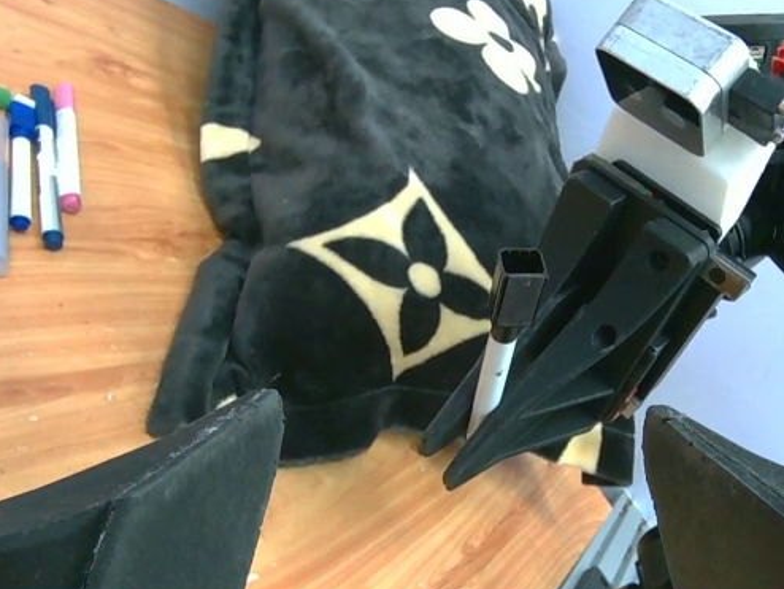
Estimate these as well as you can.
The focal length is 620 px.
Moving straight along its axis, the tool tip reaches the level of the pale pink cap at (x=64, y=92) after 0.311 m.
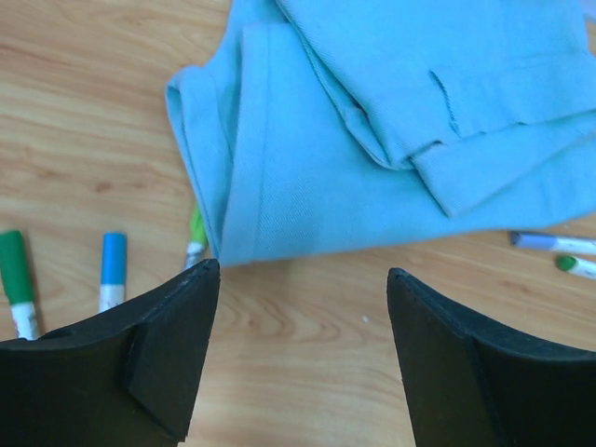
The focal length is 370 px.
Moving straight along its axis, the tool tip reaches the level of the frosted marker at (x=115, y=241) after 0.045 m.
